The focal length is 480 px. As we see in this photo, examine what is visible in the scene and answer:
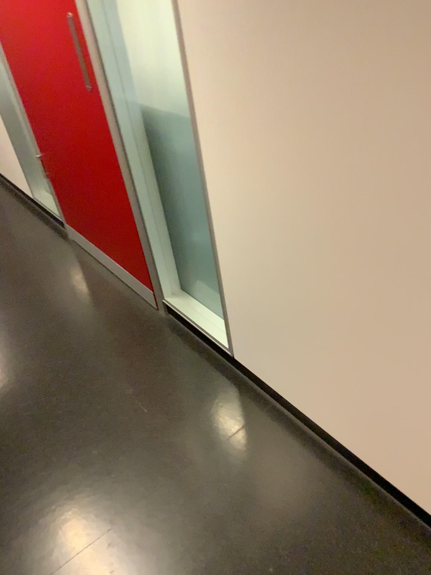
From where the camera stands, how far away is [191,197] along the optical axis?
5.30 ft

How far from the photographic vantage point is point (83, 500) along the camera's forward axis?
54.5 inches

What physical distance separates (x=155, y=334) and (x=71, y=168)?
2.92ft

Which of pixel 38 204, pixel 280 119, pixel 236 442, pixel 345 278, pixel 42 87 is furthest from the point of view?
pixel 38 204

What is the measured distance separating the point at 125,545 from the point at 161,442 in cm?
32

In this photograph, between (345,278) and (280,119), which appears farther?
(345,278)

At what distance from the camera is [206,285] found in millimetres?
1824

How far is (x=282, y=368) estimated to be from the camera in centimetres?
141

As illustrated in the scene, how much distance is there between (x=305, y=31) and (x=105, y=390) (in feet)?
4.46

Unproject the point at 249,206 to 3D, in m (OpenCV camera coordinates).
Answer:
(0.08, -0.18, 1.15)

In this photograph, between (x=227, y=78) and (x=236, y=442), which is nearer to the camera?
(x=227, y=78)

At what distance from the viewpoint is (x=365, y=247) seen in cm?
90

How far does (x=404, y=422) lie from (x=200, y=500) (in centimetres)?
62

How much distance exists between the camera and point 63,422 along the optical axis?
64.4 inches

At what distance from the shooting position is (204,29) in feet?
3.29

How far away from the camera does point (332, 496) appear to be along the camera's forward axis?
1295 millimetres

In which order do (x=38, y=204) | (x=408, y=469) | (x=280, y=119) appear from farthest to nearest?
(x=38, y=204)
(x=408, y=469)
(x=280, y=119)

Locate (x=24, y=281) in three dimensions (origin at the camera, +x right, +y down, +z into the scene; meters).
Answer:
(-0.97, 0.00, 2.44)

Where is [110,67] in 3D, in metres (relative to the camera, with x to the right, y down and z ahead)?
(-0.32, -0.66, 1.47)

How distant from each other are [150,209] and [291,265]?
79 centimetres

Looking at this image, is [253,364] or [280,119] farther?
[253,364]

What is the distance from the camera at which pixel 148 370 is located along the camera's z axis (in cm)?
179

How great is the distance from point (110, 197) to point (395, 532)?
1513mm
